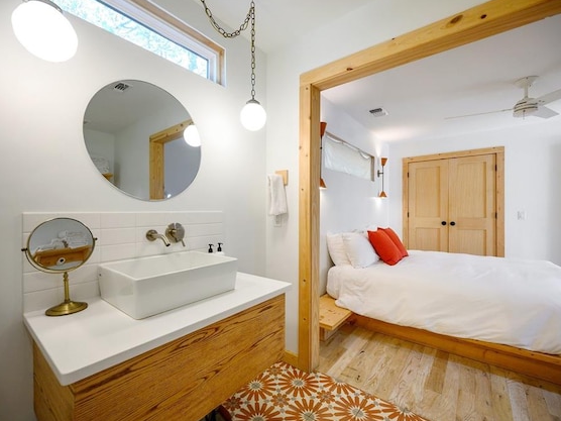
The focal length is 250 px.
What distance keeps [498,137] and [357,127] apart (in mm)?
2353

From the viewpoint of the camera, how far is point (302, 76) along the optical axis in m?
1.85

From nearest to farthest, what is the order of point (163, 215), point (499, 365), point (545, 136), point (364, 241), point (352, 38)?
point (163, 215) → point (352, 38) → point (499, 365) → point (364, 241) → point (545, 136)

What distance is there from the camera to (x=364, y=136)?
3.83 metres

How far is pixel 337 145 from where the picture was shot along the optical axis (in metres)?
3.11

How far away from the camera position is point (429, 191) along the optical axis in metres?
4.55

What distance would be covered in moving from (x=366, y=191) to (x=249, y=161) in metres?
2.49

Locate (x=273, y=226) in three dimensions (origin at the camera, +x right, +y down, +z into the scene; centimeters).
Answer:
(-6, 13, 202)

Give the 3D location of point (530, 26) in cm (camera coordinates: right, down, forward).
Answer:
(173, -128, 179)

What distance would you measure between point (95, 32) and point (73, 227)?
922mm

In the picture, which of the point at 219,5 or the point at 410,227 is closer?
the point at 219,5

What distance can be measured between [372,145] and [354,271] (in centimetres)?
242

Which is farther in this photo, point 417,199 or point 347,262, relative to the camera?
point 417,199

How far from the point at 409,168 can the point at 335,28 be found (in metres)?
3.65

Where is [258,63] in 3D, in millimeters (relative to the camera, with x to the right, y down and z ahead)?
(-180, -1200, 2001)

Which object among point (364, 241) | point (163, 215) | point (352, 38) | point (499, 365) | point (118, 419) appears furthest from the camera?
point (364, 241)

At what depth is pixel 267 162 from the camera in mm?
2056

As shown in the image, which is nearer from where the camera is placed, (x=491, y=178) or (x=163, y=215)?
(x=163, y=215)

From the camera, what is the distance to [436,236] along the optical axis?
14.7 ft

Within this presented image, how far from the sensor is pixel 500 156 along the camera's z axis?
3.98 metres

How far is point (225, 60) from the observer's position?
175 cm

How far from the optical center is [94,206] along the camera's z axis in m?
1.12

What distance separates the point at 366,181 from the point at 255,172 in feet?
8.04
